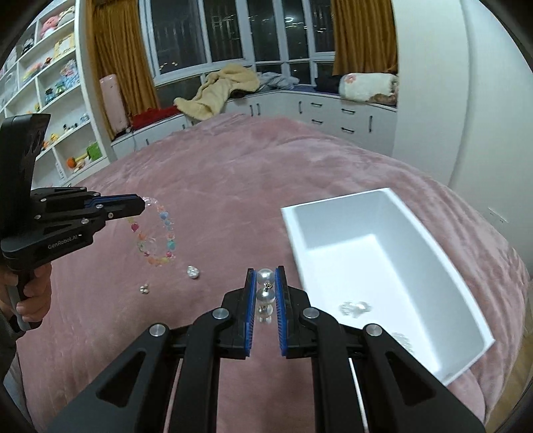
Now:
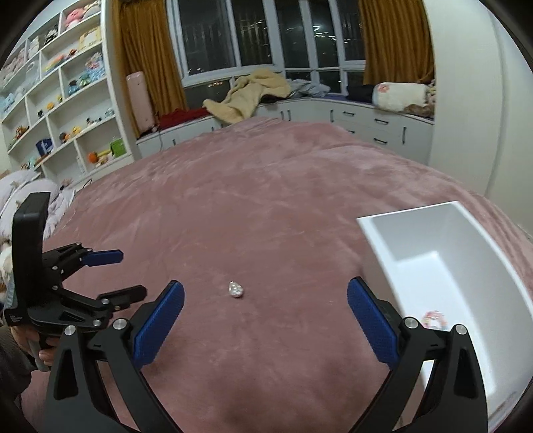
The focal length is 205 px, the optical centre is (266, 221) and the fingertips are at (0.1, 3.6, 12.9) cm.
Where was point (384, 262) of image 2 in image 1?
[297, 249]
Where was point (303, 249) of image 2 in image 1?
[249, 237]
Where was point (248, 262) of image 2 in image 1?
[204, 250]
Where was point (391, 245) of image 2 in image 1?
[308, 233]
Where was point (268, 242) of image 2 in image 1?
[220, 232]
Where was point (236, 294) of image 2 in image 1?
[193, 275]
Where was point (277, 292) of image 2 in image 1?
[226, 273]
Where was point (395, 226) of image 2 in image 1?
[318, 214]
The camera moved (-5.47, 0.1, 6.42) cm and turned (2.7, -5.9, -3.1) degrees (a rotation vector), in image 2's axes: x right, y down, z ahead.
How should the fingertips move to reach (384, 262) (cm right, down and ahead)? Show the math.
In image 1: (297, 249)
Lens distortion: too large to triangulate
Depth ≈ 17.0 cm
Right of the camera ≈ 11.3 cm
Down from the camera ≈ 3.9 cm
From the fingertips = (right, down, depth) - fingertips = (11.3, 3.9, 17.0) - (0.1, 3.6, 12.9) = (11.2, 0.3, 4.1) cm
Would the fingertips close on that exact spot? no
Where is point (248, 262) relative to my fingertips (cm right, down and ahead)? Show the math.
In image 1: (204, 250)
Lens distortion: too large to triangulate
Depth ≈ 31.7 cm
Right of the camera ≈ -2.9 cm
Down from the camera ≈ 6.5 cm
From the fingertips = (right, down, depth) - fingertips = (-2.9, 6.5, 31.7) - (0.1, 3.6, 12.9) = (-3.0, 2.9, 18.8) cm
Would the fingertips close on that exact spot? no
